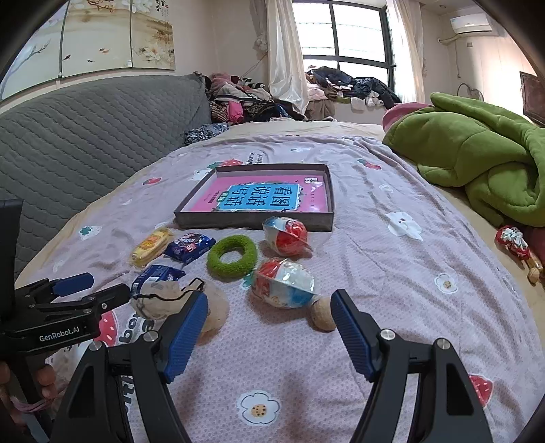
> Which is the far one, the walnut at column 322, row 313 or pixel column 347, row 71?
pixel column 347, row 71
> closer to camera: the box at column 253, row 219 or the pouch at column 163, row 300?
the pouch
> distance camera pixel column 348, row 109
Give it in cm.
around 224.0 centimeters
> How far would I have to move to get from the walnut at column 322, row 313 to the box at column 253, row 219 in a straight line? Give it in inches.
around 8.3 inches
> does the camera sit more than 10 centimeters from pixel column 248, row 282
yes
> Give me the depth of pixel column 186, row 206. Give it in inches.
around 16.6 inches
